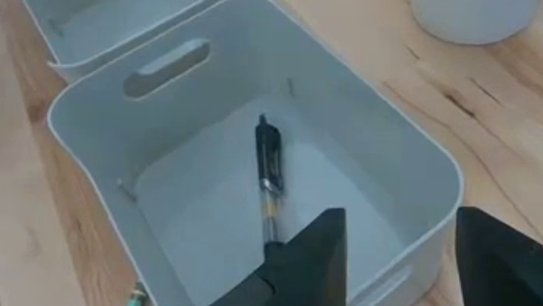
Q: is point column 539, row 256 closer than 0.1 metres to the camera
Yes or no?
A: yes
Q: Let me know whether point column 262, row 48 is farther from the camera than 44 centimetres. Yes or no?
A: no
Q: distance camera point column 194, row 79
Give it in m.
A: 0.332
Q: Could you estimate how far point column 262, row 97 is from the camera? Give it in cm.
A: 36.2
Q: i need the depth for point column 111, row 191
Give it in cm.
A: 30.1
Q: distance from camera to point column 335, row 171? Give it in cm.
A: 31.3
